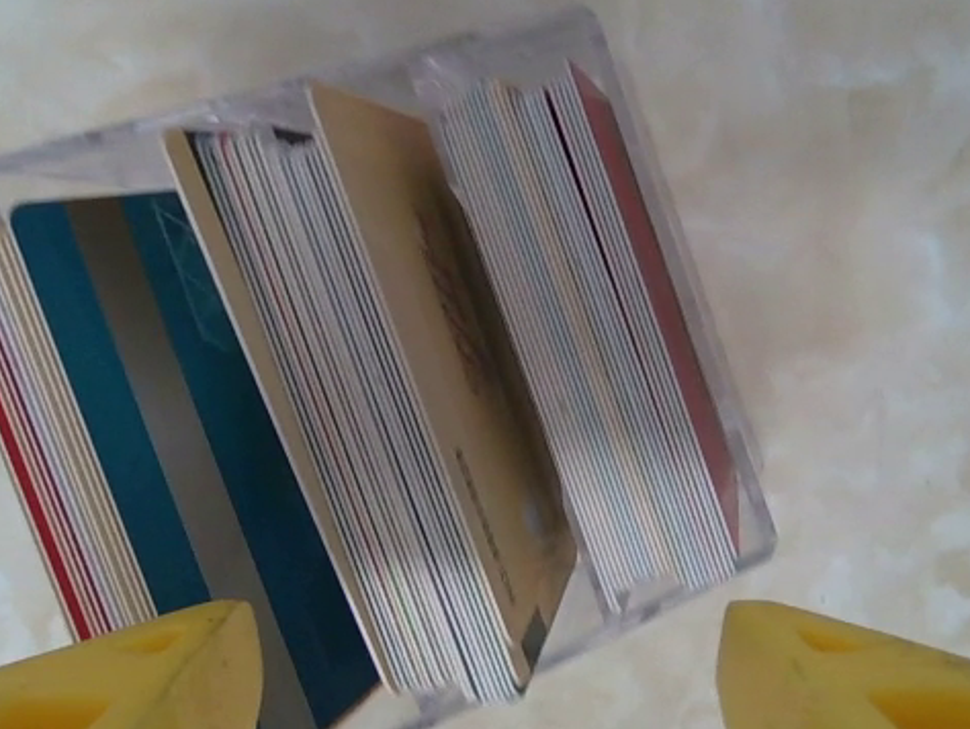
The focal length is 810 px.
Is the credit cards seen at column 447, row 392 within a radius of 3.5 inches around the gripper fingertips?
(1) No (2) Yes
2
